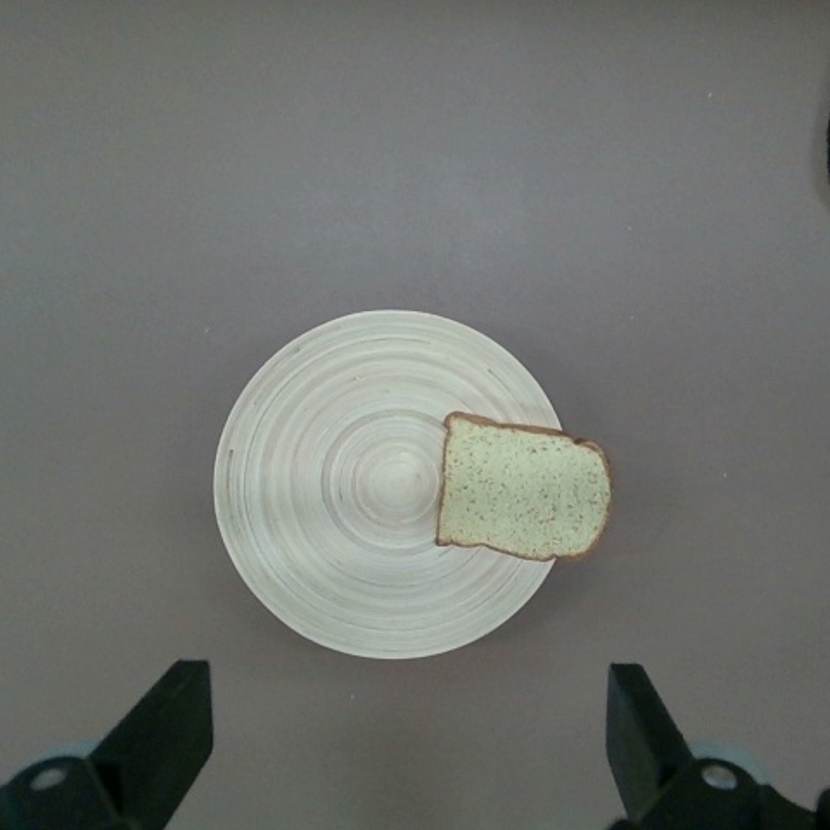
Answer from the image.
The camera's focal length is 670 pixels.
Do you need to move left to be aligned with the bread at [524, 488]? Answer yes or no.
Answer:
no
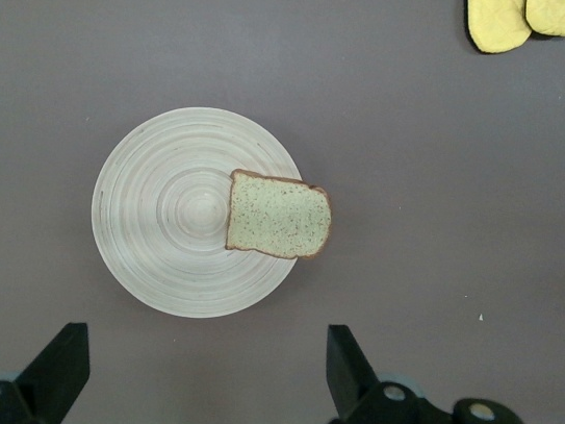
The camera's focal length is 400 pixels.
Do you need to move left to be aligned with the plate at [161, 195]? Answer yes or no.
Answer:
yes
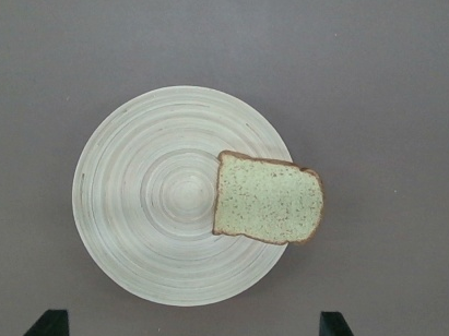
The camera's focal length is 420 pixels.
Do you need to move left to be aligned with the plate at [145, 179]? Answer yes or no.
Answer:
yes
